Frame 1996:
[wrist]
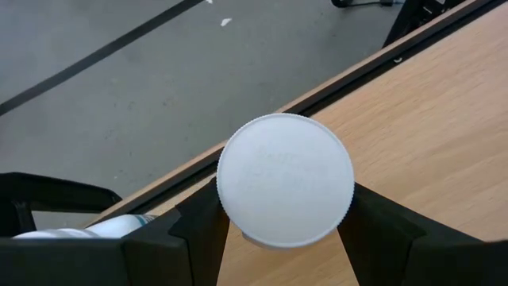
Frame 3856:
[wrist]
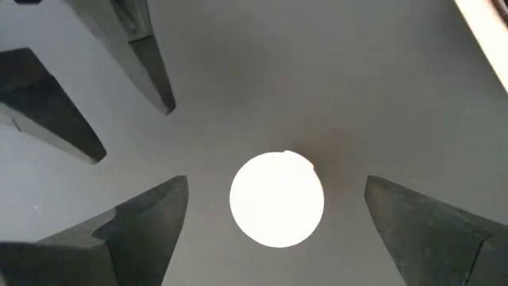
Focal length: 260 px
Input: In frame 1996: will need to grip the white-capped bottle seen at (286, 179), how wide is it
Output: Close to 4 centimetres.
